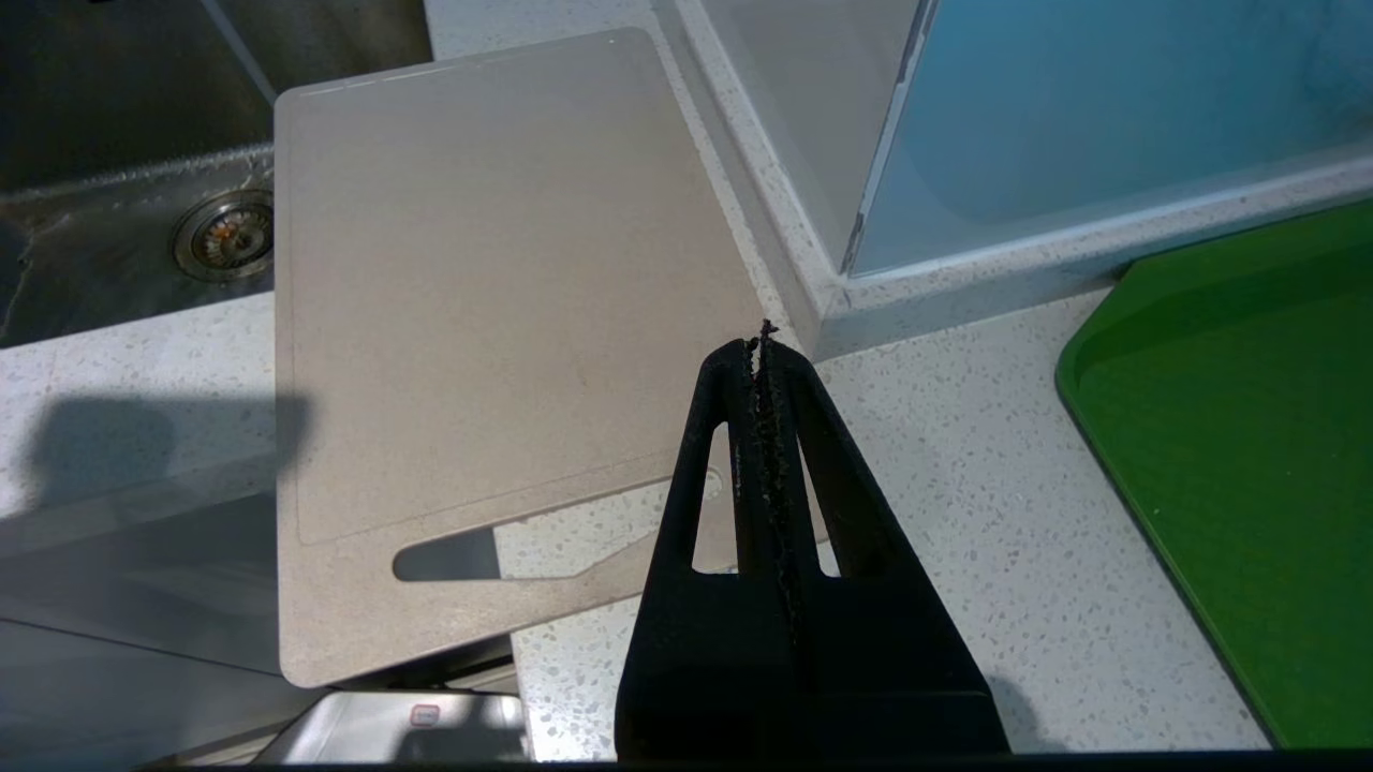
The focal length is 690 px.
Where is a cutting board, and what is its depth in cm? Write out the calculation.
Position in the image: (517, 287)
Endpoints: (278, 391), (758, 305)
Size in pixels = √((758 − 278)² + (391 − 305)²) = 488 px
Physical size ≈ 24.7 cm
Depth = focal length × physical size ÷ size in pixels = 690 × 24.7 ÷ 488 = 34.9 cm
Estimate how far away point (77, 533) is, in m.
0.338
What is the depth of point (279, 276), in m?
0.375
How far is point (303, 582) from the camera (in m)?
0.297
